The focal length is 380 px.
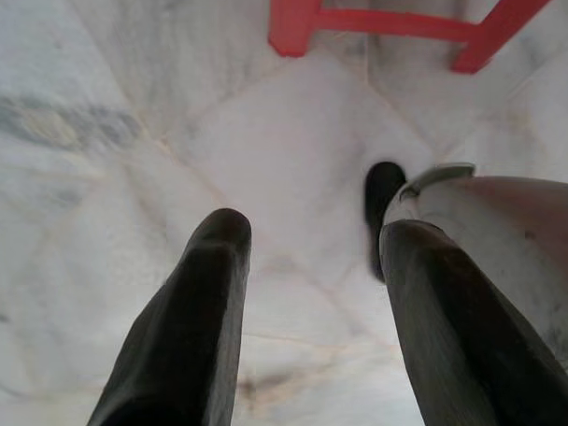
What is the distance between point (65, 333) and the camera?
26.71 inches

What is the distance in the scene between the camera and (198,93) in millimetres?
614

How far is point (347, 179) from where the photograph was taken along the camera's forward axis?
24.35 inches

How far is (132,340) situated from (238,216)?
46 millimetres

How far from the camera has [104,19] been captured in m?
0.609

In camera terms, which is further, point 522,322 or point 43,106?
point 43,106

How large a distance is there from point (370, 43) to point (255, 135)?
0.774ft

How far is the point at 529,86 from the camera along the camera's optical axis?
1.948 ft

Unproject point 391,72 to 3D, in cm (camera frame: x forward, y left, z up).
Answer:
(59.7, -17.3, 22.6)

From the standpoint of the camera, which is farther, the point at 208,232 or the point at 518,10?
the point at 518,10

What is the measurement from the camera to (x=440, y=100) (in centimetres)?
60.0

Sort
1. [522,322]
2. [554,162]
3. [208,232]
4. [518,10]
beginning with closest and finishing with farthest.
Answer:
[522,322]
[208,232]
[518,10]
[554,162]

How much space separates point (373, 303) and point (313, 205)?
196mm

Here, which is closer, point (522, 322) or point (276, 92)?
point (522, 322)

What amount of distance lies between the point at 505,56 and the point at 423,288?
667 millimetres

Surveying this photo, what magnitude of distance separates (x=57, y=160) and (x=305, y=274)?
1.530 feet

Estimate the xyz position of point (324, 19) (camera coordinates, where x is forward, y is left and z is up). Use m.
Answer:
(0.476, -0.052, 0.249)

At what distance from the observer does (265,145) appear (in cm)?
61.7

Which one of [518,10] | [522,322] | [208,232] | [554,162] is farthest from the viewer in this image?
[554,162]

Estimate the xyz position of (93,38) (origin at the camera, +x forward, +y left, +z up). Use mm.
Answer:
(614, 313, 287)

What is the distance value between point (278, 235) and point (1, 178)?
0.490 m

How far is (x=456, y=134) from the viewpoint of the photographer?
60.5 cm

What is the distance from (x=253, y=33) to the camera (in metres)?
0.600
